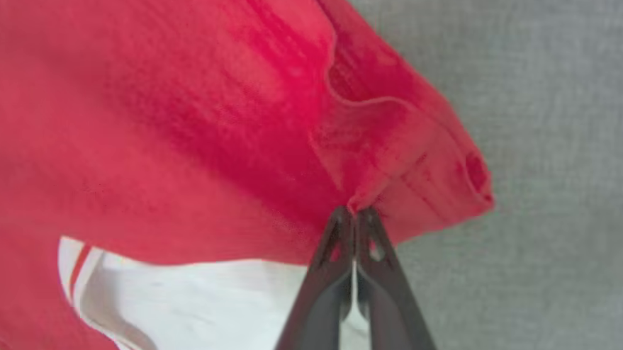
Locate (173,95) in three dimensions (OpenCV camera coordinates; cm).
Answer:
(-4.5, -2.6, 12.0)

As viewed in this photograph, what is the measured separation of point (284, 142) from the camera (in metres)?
0.118

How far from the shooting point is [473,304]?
0.137 metres

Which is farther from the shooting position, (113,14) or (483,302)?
(483,302)

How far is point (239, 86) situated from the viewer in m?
0.116

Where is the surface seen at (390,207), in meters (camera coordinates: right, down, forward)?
(0.028, 0.011, 0.118)

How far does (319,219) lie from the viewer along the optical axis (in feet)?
0.395

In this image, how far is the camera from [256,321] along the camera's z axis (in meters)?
0.136

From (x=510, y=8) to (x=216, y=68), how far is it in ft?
0.317

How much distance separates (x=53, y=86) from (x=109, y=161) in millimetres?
28

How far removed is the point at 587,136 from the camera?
113 millimetres

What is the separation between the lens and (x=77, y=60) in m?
0.119

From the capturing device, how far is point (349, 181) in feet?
0.377

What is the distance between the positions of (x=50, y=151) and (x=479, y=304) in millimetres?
170

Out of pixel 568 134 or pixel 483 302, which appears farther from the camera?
pixel 483 302

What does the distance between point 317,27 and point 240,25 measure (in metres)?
0.023

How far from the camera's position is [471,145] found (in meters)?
0.111

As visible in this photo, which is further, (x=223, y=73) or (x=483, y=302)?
(x=483, y=302)

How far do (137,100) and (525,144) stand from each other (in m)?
0.134

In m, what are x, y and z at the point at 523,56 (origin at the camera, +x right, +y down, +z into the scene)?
(0.071, -0.040, 0.110)
